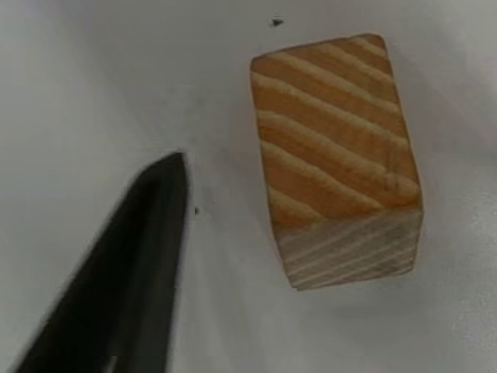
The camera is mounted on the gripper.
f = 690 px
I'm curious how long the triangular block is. I'd guess 1.8in.
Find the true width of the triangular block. About 1.0in, judging by the image.
